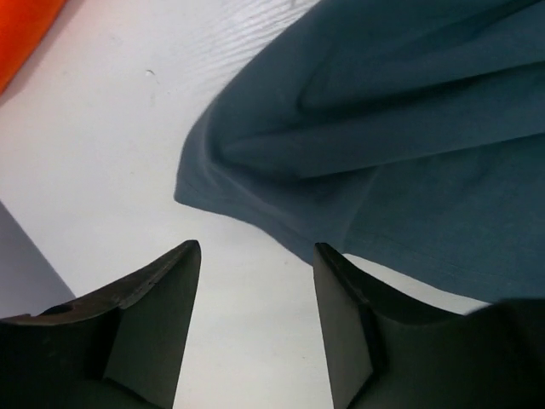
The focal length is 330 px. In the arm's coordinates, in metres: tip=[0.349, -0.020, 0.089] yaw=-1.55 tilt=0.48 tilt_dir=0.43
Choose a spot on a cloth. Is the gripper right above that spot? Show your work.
Cloth: at (379, 135)
Spot straight below the gripper: (278, 201)
Error right in the image ≈ 0.052 m
Error up in the image ≈ 0.042 m
Image right, in the arm's axes = (cos(yaw), sin(yaw)) = (cos(-1.55), sin(-1.55)) = (0.021, -1.000)
Image up, in the arm's axes = (-sin(yaw), cos(yaw)) = (1.000, 0.021)
Move = error right * image right + error up * image up = 0.052 * (0.021, -1.000) + 0.042 * (1.000, 0.021) = (0.043, -0.051) m
New position = tip + move = (0.349, -0.020) + (0.043, -0.051) = (0.392, -0.071) m
Distance to move = sqrt(0.043^2 + (-0.051)^2) = 0.067 m
Lined up (within 0.02 m)? 0.067 >= 0.02, so no
